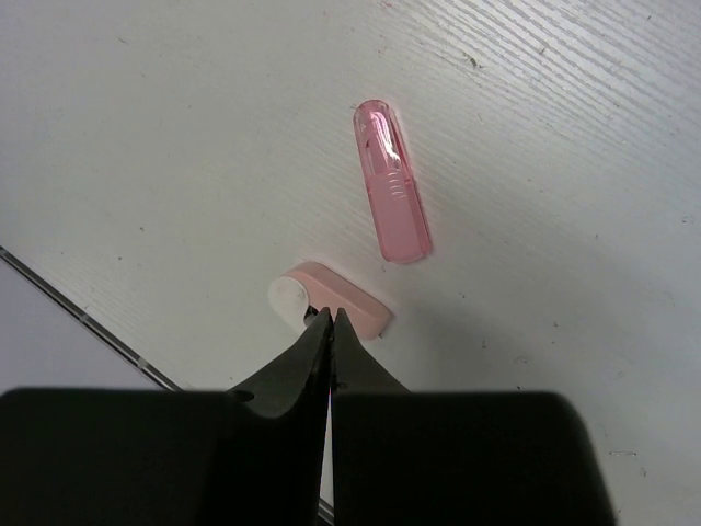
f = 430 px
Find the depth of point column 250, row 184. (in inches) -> ~10.3 in
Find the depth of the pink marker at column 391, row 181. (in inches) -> ~8.7 in
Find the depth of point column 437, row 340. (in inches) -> ~9.8 in
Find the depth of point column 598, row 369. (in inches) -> ~8.8 in
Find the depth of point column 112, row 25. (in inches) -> ~10.4 in
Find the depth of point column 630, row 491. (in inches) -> ~9.3 in
